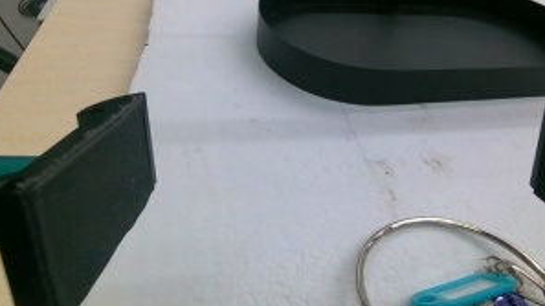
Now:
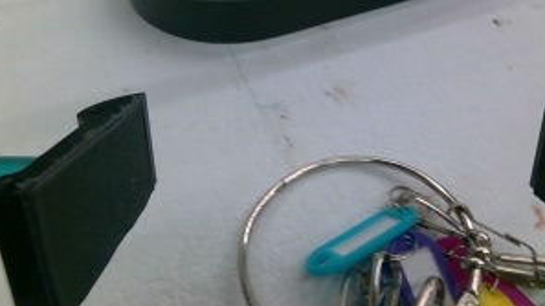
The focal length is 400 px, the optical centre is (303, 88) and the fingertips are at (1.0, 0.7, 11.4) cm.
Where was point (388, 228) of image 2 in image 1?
[487, 287]
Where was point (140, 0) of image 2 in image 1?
[268, 51]
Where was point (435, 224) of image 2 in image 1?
[531, 296]
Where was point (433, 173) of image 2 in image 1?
[526, 252]
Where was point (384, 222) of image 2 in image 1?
[481, 283]
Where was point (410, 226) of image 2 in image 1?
[509, 290]
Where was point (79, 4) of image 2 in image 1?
[218, 44]
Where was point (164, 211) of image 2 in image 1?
[285, 228]
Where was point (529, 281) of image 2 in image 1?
out of view
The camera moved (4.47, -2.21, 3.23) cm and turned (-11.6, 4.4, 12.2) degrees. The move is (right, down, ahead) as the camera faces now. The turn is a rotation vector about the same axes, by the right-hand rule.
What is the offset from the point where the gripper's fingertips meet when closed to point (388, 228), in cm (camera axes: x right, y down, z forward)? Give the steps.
Match in image 1: (487, 287)
Lens distortion: small
With the camera's turn undone = (487, 287) rotated by (11.6, -4.4, -12.2) degrees = (467, 155)
Disparity in x = 467 - 388 = 79 px
Pixels from centre = 467 - 303 = 164 px
Depth = (focal length · move right - pixels from centre · move ahead) / disparity = (400 · 4.47 - 164 · 3.23) / 79 = (1788 - 529.72) / 79 = 1258.28 / 79 = 15.9 cm
Right of the camera = (x - centre x) · depth / focal length = (388 - 303) · 15.9 / 400 = 3.4 cm
Down from the camera = (y - centre y) · depth / focal length = (228 - 88) · 15.9 / 400 = 5.6 cm
From the fingertips = (right, down, depth) - fingertips = (3.4, 5.6, 15.9) - (1.0, 0.7, 11.4) = (2.4, 4.9, 4.5) cm
Between the fingers? no
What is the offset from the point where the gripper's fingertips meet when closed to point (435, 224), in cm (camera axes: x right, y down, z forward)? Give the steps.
Match in image 1: (531, 296)
Lens distortion: small
With the camera's turn undone = (531, 296) rotated by (11.6, -4.4, -12.2) degrees = (505, 153)
Disparity in y = 153 - 224 = -71 px
Pixels from centre = 153 - 88 = 65 px
Depth = (focal length · move down - pixels from centre · move ahead) / disparity = (400 · (-2.21) - 65 · 3.23) / (-71) = (-884 - 209.95) / (-71) = -1093.95 / (-71) = 15.4 cm
Right of the camera = (x - centre x) · depth / focal length = (435 - 303) · 15.4 / 400 = 5.1 cm
Down from the camera = (y - centre y) · depth / focal length = (224 - 88) · 15.4 / 400 = 5.2 cm
From the fingertips = (right, down, depth) - fingertips = (5.1, 5.2, 15.4) - (1.0, 0.7, 11.4) = (4.1, 4.5, 4.0) cm
Between the fingers? no
